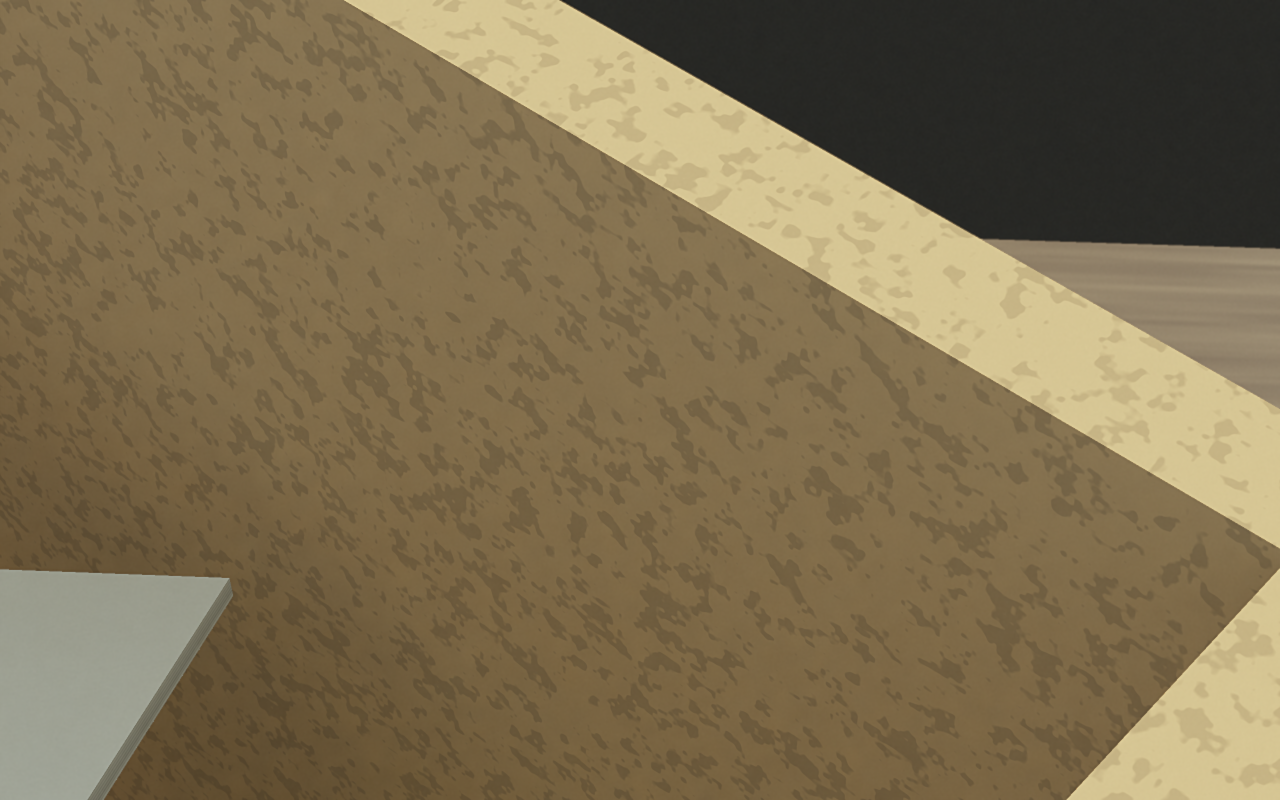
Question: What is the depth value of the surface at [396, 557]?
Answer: approx. 42.5 cm

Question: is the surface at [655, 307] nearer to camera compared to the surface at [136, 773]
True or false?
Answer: true

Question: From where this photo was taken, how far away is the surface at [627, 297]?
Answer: approx. 36.3 cm

